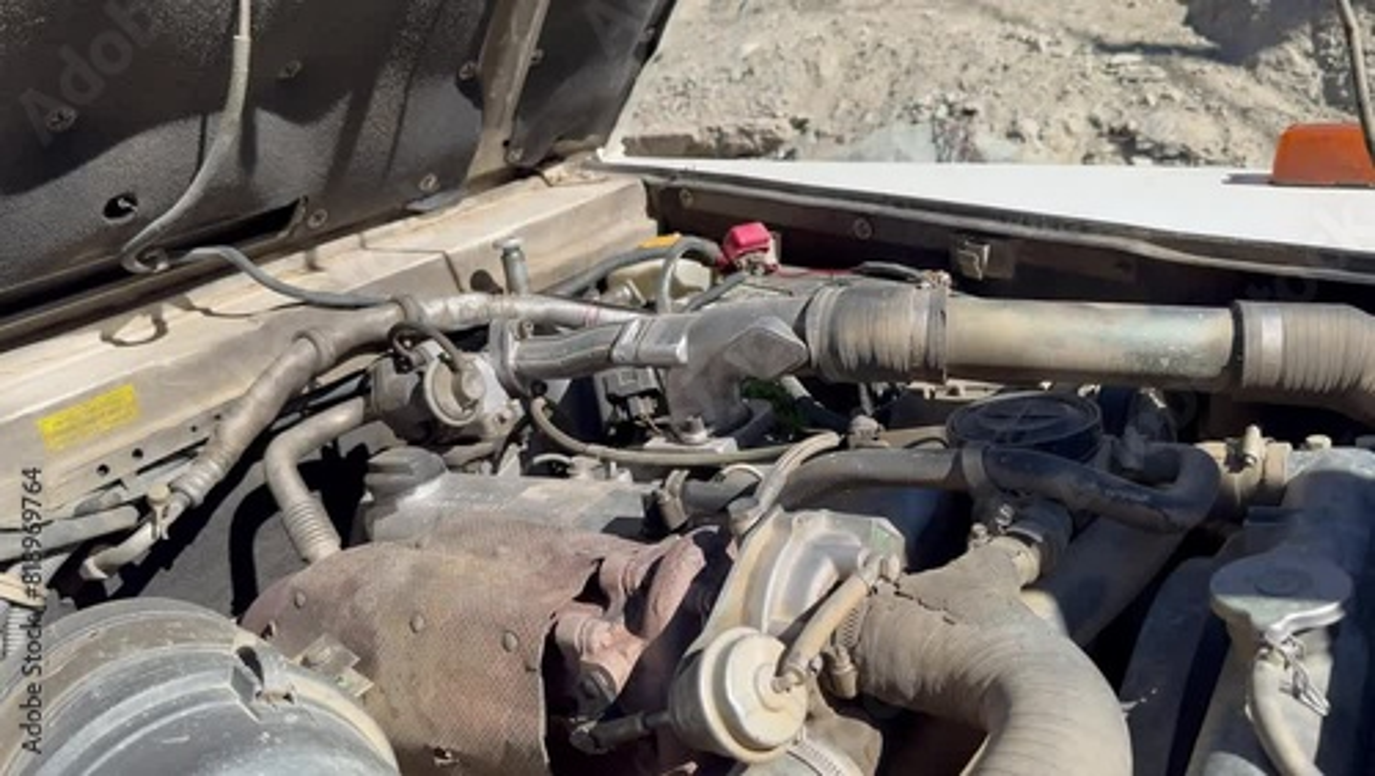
### Measure the width of the metal pipe located at (1090,342) from the image.
0.06 m

### How wide should I open the fingers to get around the black cable located at (279,284)?
0.01 m

### When you look at this picture and think about how far things are from the camera, which would you say is nearer, the black rubber hose located at (1029,480) or the black cable located at (279,284)?
the black rubber hose

